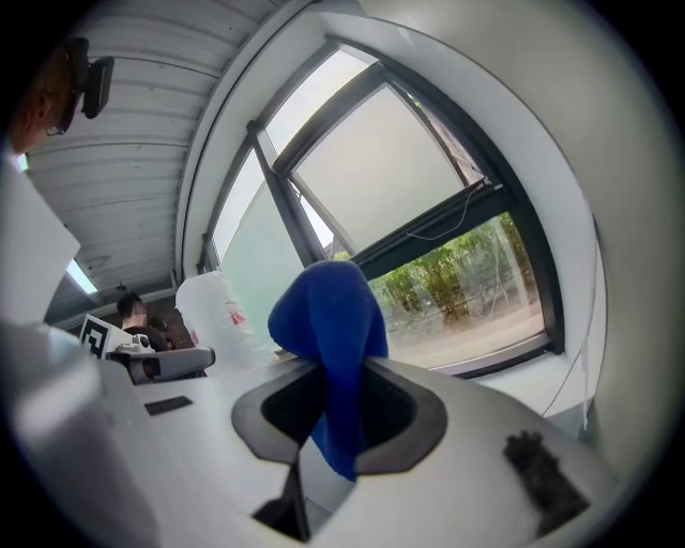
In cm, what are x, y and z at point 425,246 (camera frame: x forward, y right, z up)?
(57.1, 30.9, 10.5)

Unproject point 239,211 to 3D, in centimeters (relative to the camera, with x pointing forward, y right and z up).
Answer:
(137.9, -103.9, 62.4)

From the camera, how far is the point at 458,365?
0.626 m

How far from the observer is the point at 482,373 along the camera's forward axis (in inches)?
20.11

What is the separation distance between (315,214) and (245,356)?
0.906 meters

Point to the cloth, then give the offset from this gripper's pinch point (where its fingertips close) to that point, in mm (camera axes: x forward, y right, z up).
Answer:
[328,316], offset (-10, -3, 27)

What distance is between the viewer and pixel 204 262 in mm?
2263

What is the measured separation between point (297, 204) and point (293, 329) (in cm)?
91.3

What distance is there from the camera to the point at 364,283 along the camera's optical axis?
108mm

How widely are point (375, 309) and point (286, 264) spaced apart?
1093 millimetres

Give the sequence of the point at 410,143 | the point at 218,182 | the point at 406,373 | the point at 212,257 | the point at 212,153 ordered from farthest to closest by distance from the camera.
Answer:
the point at 212,257
the point at 218,182
the point at 212,153
the point at 410,143
the point at 406,373

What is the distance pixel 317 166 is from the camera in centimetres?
89.3

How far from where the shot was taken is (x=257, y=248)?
1.268 m

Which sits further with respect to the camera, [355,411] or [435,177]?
[435,177]

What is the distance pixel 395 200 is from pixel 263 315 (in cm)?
148.9

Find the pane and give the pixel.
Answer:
(459, 288)

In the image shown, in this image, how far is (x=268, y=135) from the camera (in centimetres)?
100.9

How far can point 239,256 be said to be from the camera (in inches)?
58.21

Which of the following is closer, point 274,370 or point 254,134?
point 274,370
